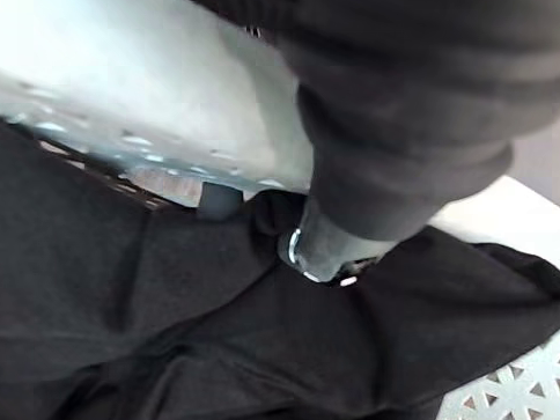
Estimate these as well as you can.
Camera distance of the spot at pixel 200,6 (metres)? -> 0.072 metres
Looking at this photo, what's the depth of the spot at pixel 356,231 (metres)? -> 0.083 metres
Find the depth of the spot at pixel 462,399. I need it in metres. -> 0.204 metres
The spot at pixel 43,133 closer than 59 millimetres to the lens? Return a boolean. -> false
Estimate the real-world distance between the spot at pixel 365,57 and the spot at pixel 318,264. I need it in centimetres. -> 5.9 centimetres
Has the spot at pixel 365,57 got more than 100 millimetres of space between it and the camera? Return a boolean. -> false
